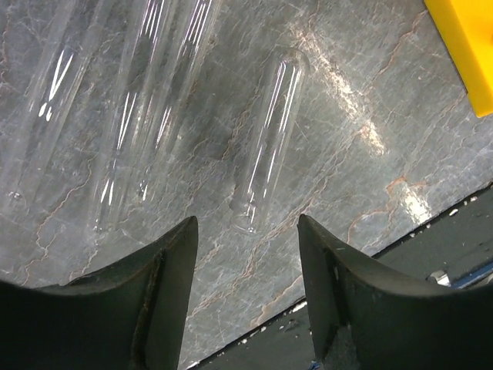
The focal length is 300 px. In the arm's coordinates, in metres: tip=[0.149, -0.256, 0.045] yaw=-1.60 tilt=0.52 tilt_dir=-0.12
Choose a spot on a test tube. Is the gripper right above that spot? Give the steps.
Test tube: at (288, 65)
Spot straight below the gripper: (244, 194)
Gap right in the picture: about 0.024 m
Gap up in the picture: about 0.073 m
Picture right, in the arm's axes = (cos(yaw), sin(yaw)) = (cos(-1.60), sin(-1.60)) = (-0.029, -1.000)
Picture up, in the arm's axes = (-sin(yaw), cos(yaw)) = (1.000, -0.029)
Move = gap right * picture right + gap up * picture up = 0.024 * (-0.029, -1.000) + 0.073 * (1.000, -0.029) = (0.072, -0.026) m
Target = tip + move = (0.149, -0.256) + (0.072, -0.026) = (0.221, -0.282) m
Distance to move = sqrt(0.072^2 + (-0.026)^2) = 0.077 m
Lined up (within 0.02 m)? 0.077 >= 0.02, so no
